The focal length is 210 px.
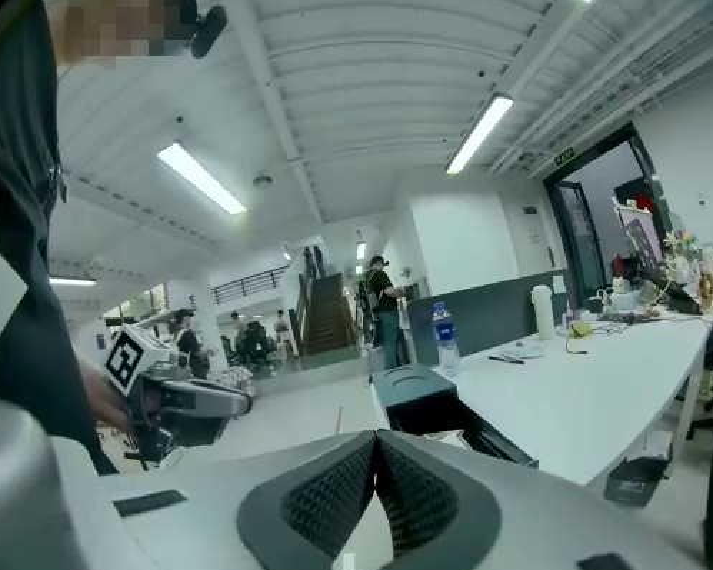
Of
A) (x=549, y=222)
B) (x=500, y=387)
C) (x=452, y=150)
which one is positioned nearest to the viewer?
(x=500, y=387)

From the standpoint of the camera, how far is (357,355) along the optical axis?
11.442 ft

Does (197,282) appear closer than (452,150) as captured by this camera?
No

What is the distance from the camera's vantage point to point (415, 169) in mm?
2803

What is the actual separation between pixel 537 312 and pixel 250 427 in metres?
2.743

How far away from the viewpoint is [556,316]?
690mm

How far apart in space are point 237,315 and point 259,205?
1973 mm

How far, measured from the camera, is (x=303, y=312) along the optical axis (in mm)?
4115

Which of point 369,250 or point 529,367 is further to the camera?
point 369,250

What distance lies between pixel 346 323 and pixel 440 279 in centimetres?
214.4

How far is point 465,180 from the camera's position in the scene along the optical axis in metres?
2.805

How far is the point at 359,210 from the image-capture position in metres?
3.749

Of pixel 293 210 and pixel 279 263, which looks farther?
pixel 279 263

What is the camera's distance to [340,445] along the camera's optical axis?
8.1 cm

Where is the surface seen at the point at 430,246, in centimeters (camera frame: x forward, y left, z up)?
(265.5, -93.3, 50.9)

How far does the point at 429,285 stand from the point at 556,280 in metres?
1.886

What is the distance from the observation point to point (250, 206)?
2.872 meters

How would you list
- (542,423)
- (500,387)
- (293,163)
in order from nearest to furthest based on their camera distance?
(542,423), (500,387), (293,163)

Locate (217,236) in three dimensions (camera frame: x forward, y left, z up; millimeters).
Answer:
(3325, 2283, 855)

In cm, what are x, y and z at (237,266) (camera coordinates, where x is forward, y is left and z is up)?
(368.9, 211.2, 37.5)

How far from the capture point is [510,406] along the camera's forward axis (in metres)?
0.328

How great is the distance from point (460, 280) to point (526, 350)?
2195 millimetres

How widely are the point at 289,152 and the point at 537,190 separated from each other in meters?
3.789
